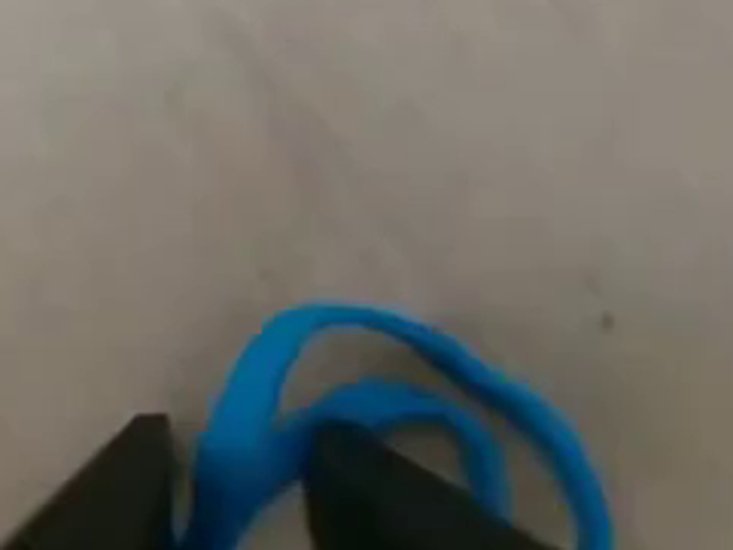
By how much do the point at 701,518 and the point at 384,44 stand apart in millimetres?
61

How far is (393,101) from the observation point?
0.351 ft

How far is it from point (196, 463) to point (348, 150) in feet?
0.123

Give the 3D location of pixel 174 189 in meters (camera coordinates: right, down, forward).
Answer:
(-0.021, -0.009, 0.104)

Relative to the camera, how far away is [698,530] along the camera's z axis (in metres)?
0.116

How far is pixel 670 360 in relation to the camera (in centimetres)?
11.4

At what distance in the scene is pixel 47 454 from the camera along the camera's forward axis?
4.10 inches

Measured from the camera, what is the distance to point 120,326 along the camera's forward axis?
104mm

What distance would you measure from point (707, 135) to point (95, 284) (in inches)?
2.60

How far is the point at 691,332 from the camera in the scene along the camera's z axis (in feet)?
0.373

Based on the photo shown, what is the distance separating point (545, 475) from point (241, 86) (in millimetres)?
53

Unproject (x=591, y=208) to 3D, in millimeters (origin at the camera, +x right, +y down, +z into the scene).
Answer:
(23, -7, 111)

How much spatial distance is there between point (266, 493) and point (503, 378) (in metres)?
0.028

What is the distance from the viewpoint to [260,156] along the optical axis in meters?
0.105

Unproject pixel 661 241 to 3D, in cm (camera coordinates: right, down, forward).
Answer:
(3.0, -0.3, 11.3)

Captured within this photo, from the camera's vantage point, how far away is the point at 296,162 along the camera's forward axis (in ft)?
0.347

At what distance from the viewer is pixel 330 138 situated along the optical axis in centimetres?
10.6
